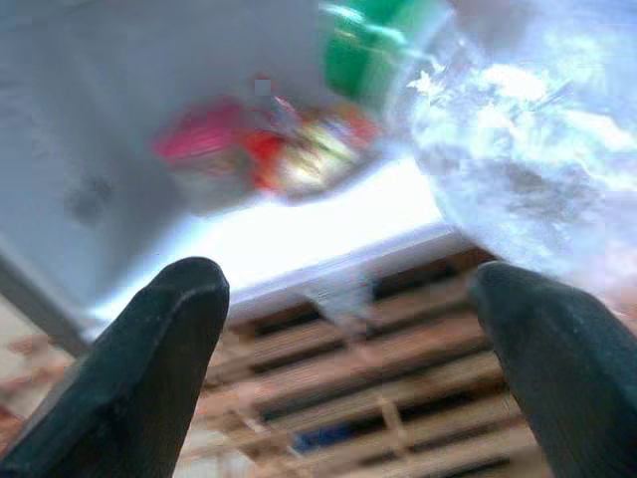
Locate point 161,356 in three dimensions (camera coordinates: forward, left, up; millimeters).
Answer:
(65, 26, -19)

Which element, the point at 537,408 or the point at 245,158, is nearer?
the point at 537,408

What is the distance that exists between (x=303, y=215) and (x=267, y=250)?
43mm

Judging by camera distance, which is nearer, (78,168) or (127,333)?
(127,333)

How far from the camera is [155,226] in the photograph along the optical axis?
370mm

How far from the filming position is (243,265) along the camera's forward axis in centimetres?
32.4

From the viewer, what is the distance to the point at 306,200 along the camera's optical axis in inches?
13.03

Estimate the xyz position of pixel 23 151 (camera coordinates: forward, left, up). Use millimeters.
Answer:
(274, 203, 59)

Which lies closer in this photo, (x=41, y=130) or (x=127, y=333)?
(x=127, y=333)

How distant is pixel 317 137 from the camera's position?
1.097 feet

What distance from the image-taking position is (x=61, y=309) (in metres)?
0.275

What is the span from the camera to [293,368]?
1.054ft

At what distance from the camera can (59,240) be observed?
11.01 inches

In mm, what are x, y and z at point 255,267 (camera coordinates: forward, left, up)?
(319, 52, -23)

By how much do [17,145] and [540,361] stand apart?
32.6cm

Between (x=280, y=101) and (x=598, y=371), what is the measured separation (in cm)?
34.7

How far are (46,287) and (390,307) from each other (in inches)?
9.44

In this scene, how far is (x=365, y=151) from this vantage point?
32.7 cm

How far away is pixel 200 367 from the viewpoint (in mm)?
84

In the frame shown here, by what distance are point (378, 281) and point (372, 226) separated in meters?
0.043

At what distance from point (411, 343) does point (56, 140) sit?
12.10 inches
